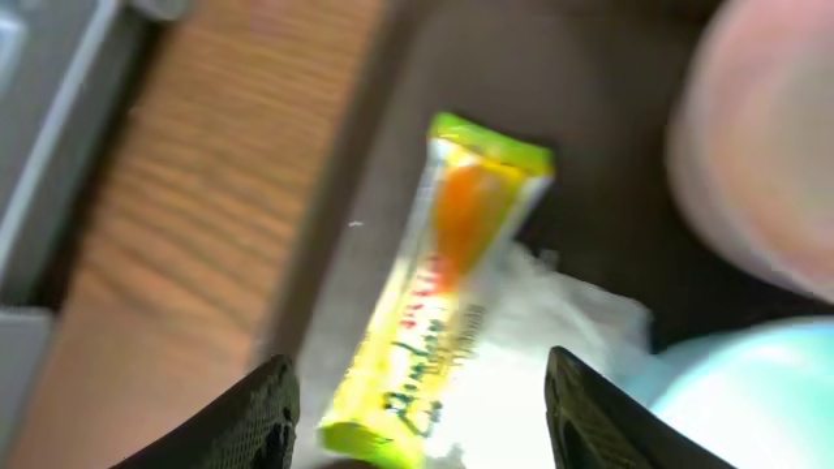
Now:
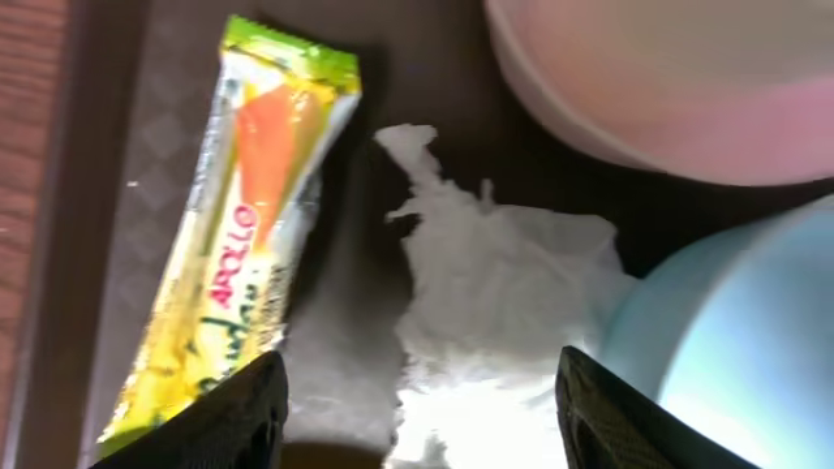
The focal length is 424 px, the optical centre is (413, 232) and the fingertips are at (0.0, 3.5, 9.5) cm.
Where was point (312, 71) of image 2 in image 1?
[505, 157]
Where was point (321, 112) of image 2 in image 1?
[512, 188]
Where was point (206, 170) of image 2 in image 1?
[414, 226]
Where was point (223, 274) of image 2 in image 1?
[409, 308]
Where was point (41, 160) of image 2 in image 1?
[302, 199]
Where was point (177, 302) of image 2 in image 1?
[383, 326]
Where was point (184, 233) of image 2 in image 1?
[395, 273]
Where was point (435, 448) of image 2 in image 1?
out of view
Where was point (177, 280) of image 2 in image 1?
[387, 309]
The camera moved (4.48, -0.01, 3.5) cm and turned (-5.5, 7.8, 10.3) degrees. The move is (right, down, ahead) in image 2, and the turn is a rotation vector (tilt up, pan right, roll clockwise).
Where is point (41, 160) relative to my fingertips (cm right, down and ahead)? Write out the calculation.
Match in image 1: (302, 199)
Lens distortion: small
With the camera's turn undone = (302, 199) rotated by (5.5, -7.8, -10.3) degrees = (228, 182)
Parallax in x = 228 - 41 = 187 px
Pixels from centre = 228 - 413 = -185 px
Depth = (focal length * move right - pixels from centre * move ahead) / parallax = (424 * 4.48 - (-185) * 3.5) / 187 = (1899.52 - (-647.5)) / 187 = 2547.02 / 187 = 13.6 cm
Right of the camera: about -12.1 cm
Down from the camera: about -2.3 cm
Offset = (right, down, depth) - fingertips = (-12.1, -2.3, 13.6) - (0.0, 3.5, 9.5) = (-12.1, -5.8, 4.1) cm
Would closing now pinch that exact spot? no
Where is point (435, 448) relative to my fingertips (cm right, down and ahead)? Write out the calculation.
Match in image 1: out of view, so can't triangulate
Estimated depth: about 13.6 cm
Right of the camera = (x - centre x) * depth / focal length = (435 - 413) * 13.6 / 424 = 0.7 cm
Down from the camera = (y - centre y) * depth / focal length = (448 - 232) * 13.6 / 424 = 6.9 cm
Offset = (right, down, depth) - fingertips = (0.7, 6.9, 13.6) - (0.0, 3.5, 9.5) = (0.7, 3.4, 4.1) cm
Would closing now pinch that exact spot? no
